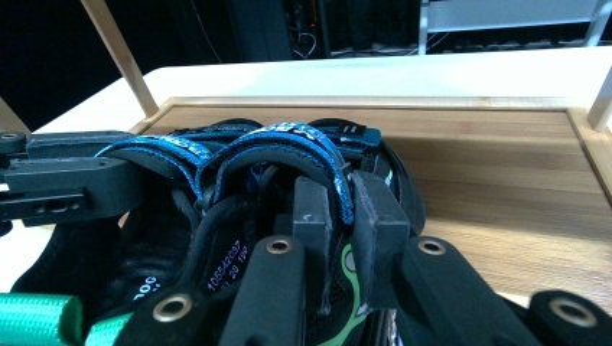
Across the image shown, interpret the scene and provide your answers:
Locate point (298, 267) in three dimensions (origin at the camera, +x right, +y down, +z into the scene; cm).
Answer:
(-0.1, 1.8, 6.1)

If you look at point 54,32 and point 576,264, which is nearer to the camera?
point 576,264

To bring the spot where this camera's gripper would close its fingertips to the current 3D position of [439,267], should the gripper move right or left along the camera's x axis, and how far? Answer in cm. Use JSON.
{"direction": "right", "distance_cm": 1.8}

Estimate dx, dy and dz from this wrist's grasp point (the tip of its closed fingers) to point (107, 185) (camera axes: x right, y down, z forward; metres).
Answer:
(-0.084, -0.002, 0.006)

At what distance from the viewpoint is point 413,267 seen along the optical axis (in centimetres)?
6.3

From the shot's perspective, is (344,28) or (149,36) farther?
(344,28)

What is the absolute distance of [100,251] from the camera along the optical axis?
137 mm

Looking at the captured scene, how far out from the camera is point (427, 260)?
64 millimetres

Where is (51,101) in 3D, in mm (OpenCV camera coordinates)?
(-700, -196, 856)

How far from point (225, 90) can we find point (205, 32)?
44.17 inches

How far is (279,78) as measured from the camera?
43.3 centimetres

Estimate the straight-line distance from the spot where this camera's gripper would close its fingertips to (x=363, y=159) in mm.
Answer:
30

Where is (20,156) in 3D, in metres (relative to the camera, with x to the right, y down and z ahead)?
(-0.121, -0.007, 0.132)

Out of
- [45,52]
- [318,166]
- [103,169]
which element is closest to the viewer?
[318,166]

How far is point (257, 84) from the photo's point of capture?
429mm

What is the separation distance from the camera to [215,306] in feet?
0.19

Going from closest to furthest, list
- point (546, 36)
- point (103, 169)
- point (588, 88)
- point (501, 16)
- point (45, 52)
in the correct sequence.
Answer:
point (103, 169) → point (588, 88) → point (45, 52) → point (501, 16) → point (546, 36)

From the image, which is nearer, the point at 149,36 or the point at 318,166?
the point at 318,166

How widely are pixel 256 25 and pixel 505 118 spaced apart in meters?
1.44

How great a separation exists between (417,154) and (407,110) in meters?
0.07

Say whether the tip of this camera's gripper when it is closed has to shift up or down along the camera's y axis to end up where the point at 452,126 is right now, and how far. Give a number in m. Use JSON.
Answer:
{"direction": "up", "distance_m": 0.048}

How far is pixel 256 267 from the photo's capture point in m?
0.06

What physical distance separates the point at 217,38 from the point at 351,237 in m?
1.56

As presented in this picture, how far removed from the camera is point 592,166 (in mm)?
214

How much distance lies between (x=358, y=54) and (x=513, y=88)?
1.86 meters

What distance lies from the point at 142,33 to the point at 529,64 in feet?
4.03

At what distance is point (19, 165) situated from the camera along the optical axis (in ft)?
0.38
